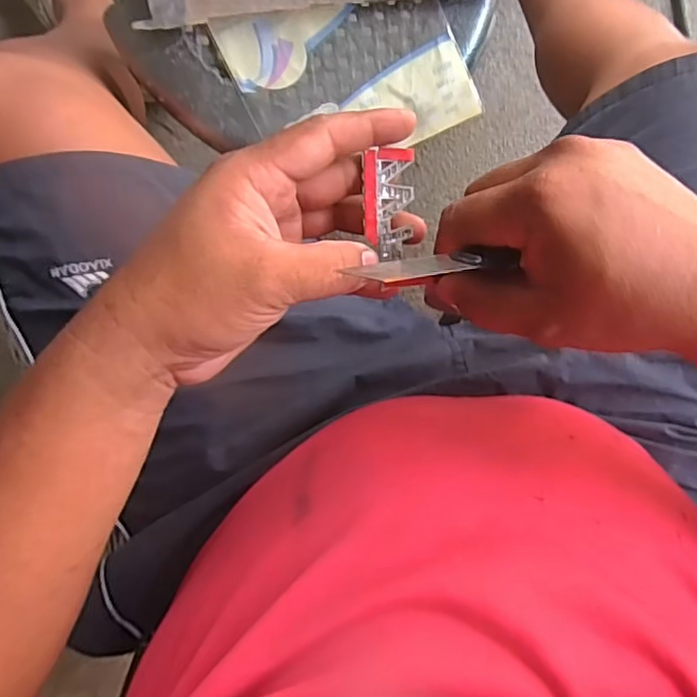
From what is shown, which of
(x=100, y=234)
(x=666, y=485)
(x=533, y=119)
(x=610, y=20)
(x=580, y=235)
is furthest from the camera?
(x=533, y=119)

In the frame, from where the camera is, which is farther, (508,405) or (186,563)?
(186,563)

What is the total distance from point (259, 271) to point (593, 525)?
190 millimetres

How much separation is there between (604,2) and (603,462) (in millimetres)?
490

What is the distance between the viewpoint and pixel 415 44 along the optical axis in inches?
18.33

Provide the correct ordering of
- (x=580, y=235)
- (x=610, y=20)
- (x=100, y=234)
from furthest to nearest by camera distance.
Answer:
(x=610, y=20) > (x=100, y=234) > (x=580, y=235)

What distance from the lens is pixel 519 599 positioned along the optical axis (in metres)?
0.251

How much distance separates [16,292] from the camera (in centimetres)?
41.0

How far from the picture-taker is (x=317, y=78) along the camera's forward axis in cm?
47.4

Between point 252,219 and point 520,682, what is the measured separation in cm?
21.8

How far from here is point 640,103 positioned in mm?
421

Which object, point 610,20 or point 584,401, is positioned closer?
point 584,401

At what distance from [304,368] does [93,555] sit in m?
0.180

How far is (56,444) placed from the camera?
0.272 meters

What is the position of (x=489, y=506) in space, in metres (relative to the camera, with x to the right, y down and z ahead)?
(0.068, 0.071, 0.279)

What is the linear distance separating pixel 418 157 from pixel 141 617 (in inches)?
28.02

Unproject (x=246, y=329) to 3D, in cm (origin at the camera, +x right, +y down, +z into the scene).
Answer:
(-4.2, -1.1, 26.2)

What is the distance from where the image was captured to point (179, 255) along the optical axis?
10.01 inches

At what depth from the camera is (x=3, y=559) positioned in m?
0.276

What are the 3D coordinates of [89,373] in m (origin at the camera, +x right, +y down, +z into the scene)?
(-0.105, 0.007, 0.264)

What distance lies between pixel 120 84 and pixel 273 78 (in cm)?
16.0

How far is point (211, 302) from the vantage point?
0.830 feet

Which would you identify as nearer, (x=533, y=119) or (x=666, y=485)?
(x=666, y=485)
